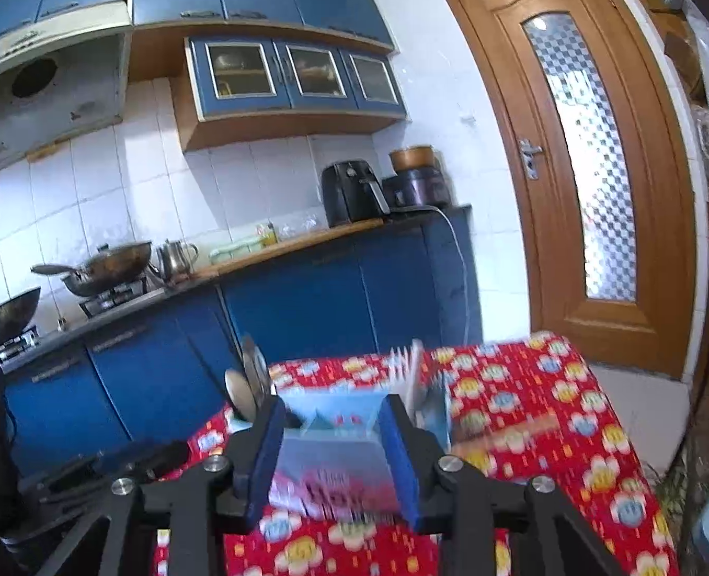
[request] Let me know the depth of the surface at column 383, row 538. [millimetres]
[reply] 209 mm
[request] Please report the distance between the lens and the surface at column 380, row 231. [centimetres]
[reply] 114.1 cm
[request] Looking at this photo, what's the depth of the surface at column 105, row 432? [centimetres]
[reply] 55.6 cm
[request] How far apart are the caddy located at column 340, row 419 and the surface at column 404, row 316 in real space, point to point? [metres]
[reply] 0.973 m
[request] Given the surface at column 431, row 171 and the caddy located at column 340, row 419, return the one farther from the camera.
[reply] the surface at column 431, row 171
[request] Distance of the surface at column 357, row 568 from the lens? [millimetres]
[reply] 181 mm
